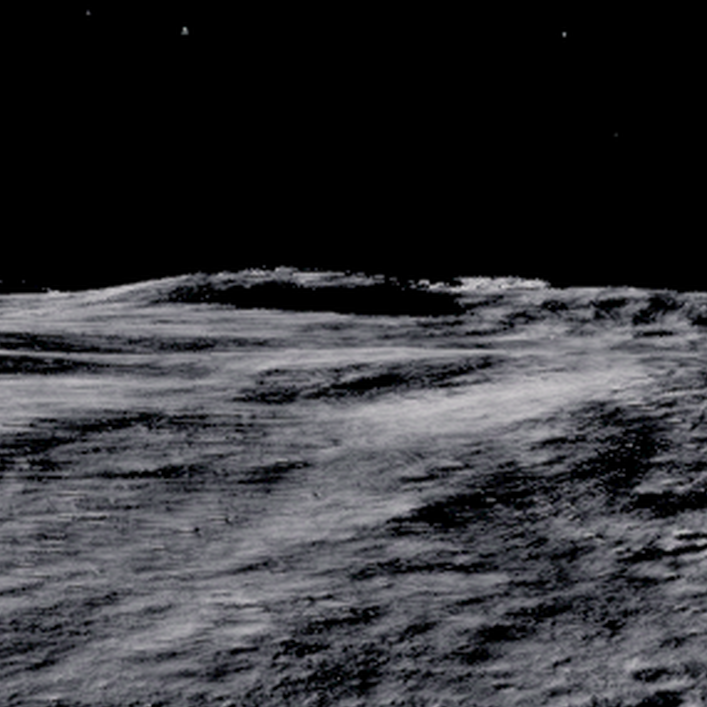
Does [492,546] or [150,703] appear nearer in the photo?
[150,703]

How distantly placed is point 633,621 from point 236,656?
6.61 m

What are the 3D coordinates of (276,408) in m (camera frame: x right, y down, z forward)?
(-3.00, 2.26, 37.97)

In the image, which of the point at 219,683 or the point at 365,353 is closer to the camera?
the point at 219,683

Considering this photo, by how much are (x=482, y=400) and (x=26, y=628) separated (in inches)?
1073

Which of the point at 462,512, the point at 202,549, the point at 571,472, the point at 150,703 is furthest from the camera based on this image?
the point at 571,472

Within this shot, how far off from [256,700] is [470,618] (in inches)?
171

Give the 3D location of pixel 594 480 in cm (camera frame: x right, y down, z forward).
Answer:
(728, 374, 2340)

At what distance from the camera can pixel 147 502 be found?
20626 mm

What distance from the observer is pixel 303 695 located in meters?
11.2

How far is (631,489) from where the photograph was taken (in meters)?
22.4

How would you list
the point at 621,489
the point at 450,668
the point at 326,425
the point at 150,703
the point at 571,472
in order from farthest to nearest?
the point at 326,425, the point at 571,472, the point at 621,489, the point at 450,668, the point at 150,703

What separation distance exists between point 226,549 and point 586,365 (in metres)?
36.6

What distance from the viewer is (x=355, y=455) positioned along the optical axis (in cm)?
2640

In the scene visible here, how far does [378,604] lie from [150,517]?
22.5 feet

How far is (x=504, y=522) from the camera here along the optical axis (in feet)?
65.3

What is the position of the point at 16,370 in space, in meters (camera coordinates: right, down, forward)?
(-16.86, 0.49, 46.52)

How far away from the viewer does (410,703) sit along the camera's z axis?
11009mm

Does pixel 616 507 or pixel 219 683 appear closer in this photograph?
pixel 219 683

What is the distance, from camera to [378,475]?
948 inches

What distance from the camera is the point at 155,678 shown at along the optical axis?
38.0ft

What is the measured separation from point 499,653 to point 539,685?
3.73 ft

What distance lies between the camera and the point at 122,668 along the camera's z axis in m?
11.9
